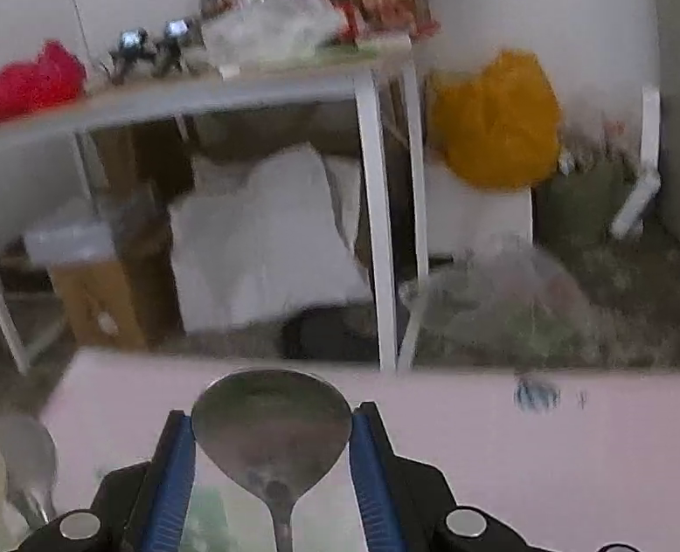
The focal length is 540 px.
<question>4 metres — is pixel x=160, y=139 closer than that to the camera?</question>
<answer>yep</answer>
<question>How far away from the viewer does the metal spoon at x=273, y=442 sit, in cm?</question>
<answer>12.0 centimetres</answer>
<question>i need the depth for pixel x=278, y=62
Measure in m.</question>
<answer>0.842 metres</answer>
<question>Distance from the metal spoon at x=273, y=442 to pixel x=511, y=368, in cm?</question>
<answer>115.7 centimetres</answer>
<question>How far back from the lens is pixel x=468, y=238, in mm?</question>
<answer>1649 millimetres</answer>
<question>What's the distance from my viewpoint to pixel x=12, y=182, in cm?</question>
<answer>182.3 centimetres</answer>
